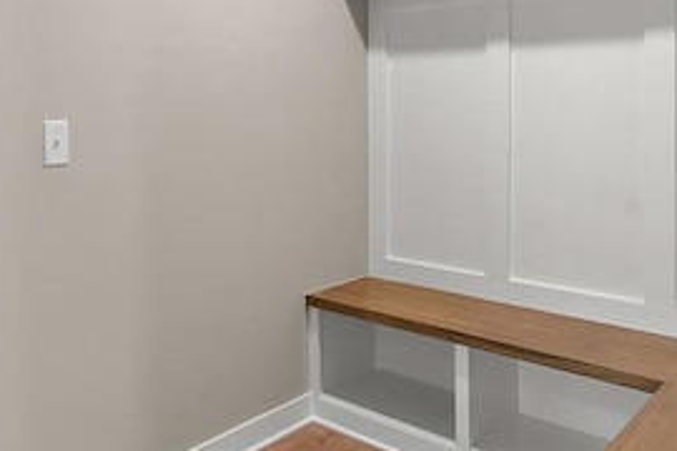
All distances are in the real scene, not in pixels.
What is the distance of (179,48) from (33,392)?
3.53 feet

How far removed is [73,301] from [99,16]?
806 millimetres

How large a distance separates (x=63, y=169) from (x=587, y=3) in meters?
1.78

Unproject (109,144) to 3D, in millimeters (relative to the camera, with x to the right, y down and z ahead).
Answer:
(-664, -232, 1967)

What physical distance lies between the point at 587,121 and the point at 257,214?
115 centimetres

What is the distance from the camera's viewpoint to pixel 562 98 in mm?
2570

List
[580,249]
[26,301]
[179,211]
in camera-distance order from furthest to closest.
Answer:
[580,249] > [179,211] > [26,301]

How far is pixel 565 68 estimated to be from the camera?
255cm

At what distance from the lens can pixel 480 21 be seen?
8.80 ft

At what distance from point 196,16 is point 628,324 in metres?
1.69

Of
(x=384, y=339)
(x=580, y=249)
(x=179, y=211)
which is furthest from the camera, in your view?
(x=384, y=339)

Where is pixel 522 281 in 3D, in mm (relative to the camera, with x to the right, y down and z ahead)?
(616, 173, 2741)

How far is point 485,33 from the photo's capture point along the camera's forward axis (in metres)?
2.68

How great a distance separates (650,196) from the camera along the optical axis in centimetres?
247

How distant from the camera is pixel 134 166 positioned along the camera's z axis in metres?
2.06

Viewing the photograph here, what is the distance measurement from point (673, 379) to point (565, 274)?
58 centimetres

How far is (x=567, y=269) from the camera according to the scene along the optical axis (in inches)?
105

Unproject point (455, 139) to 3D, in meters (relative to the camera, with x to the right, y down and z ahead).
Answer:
(0.42, -0.34, 2.81)

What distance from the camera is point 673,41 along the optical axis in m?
2.35

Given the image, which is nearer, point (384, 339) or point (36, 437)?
point (36, 437)

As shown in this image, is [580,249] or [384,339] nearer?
[580,249]

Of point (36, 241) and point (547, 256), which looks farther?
point (547, 256)

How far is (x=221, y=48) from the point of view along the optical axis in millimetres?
2296
